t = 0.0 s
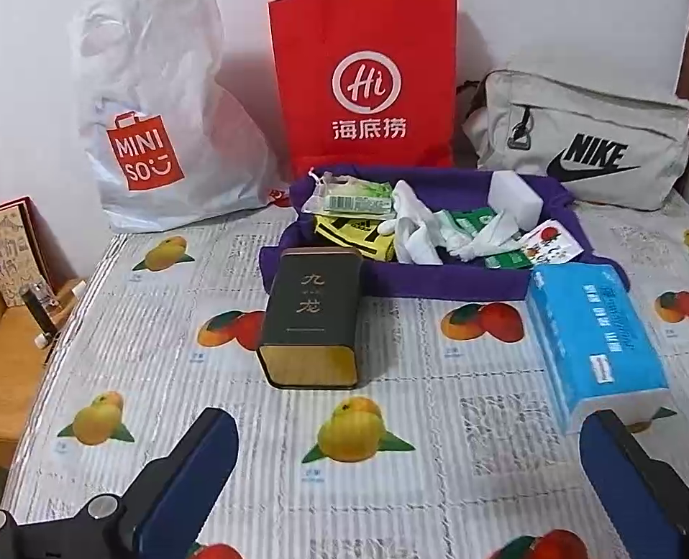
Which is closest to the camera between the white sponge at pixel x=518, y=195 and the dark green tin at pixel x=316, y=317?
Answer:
The dark green tin is closer.
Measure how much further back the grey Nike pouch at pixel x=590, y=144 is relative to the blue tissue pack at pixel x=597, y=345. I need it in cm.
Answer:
Roughly 20.5cm.
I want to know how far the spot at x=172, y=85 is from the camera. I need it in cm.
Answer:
Its depth is about 43.7cm.
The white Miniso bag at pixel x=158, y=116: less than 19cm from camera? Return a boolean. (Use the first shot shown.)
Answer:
False
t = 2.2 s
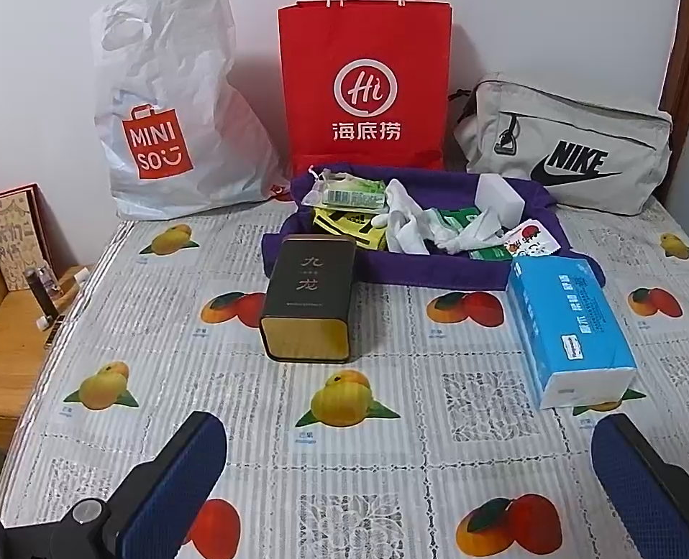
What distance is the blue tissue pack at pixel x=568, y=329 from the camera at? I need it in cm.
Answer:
Maybe 35.2cm.
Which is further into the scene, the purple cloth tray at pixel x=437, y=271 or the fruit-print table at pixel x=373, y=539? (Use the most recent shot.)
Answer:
Farther: the purple cloth tray
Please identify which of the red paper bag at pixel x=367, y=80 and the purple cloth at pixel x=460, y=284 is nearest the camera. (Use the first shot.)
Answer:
The purple cloth, I think.
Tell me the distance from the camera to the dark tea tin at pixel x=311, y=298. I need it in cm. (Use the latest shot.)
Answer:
Maybe 39.3cm.
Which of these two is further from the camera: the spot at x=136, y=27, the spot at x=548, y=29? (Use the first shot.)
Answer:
the spot at x=548, y=29
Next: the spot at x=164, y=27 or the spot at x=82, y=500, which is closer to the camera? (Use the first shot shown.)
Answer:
The spot at x=82, y=500 is in front.
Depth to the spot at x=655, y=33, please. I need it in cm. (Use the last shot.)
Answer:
Looks like 58.1cm.
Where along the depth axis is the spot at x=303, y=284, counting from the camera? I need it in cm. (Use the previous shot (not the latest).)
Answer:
The camera is 38.7cm from the spot at x=303, y=284.
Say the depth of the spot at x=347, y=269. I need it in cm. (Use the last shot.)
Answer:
Approximately 42.1cm.
